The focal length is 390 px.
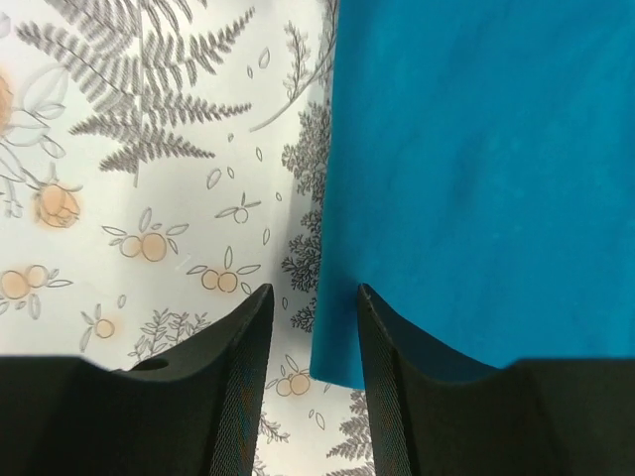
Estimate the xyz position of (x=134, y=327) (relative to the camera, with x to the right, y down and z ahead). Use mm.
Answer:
(-84, 39, 176)

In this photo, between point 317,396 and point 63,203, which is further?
point 317,396

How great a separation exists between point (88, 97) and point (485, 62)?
17.6 cm

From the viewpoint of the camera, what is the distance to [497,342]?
18.0 centimetres

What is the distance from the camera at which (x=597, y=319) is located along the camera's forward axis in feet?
0.604

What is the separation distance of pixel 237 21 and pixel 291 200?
3.32 inches

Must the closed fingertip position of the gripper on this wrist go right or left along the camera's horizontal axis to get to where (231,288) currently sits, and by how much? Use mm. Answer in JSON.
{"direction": "left", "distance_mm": 39}

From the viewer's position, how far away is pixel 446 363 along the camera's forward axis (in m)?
0.075

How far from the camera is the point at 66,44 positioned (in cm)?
16.5

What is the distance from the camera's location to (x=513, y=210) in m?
0.177

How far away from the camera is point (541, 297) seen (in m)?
0.181

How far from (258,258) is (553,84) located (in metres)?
0.157

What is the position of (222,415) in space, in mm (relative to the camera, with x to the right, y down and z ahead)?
(-18, 32, 72)

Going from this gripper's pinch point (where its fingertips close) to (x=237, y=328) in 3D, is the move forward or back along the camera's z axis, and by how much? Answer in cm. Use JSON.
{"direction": "back", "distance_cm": 5.1}

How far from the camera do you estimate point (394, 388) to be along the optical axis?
7.8 centimetres

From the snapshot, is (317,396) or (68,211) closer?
(68,211)

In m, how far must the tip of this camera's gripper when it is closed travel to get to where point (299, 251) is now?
0.040

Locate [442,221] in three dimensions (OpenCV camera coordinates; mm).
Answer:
(56, -9, 175)

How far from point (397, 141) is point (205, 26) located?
10.0cm

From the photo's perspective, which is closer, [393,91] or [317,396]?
[393,91]

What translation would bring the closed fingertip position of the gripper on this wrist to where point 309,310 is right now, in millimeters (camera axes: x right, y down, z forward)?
(-3, 14, 39)

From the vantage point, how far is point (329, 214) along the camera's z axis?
0.170 meters

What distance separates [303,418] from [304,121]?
14.3cm

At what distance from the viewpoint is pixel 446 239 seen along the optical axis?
0.175 meters

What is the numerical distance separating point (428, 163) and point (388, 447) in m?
0.123
